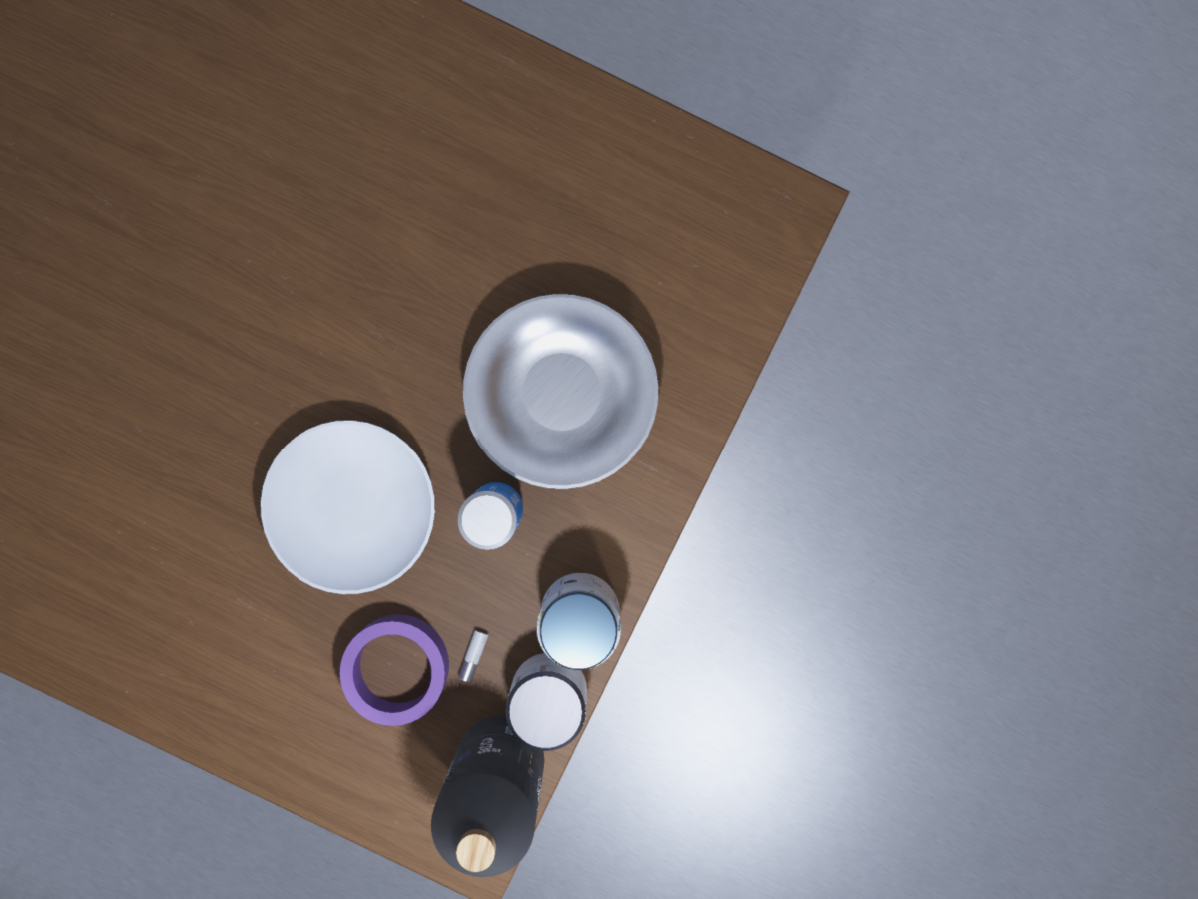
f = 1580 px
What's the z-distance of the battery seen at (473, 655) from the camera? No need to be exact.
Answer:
1.5 metres
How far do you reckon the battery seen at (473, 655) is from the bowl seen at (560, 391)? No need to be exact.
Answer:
0.3 metres
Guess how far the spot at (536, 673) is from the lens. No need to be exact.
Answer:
1.5 metres
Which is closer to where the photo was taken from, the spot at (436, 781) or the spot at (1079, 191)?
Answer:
the spot at (436, 781)
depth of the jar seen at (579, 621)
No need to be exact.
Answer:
1.4 metres
